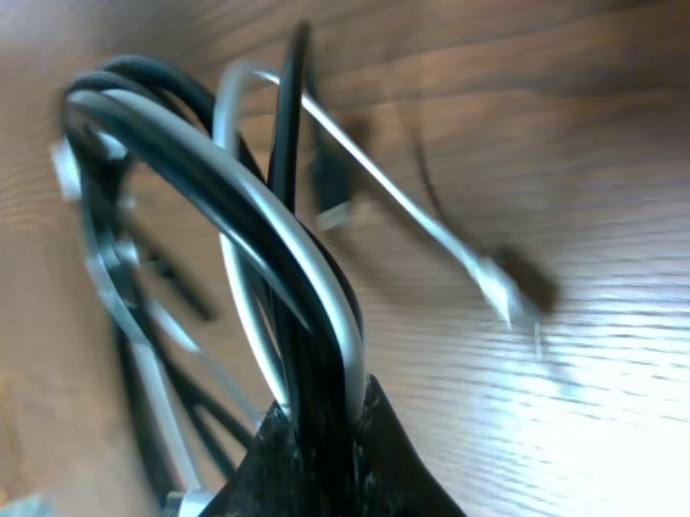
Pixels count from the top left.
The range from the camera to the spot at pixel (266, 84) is 21 cm.
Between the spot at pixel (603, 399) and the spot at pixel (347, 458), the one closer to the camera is the spot at pixel (347, 458).
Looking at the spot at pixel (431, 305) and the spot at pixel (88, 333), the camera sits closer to the spot at pixel (431, 305).
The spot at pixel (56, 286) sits 46 cm from the camera.
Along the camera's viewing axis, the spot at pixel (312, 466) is 7 cm out.
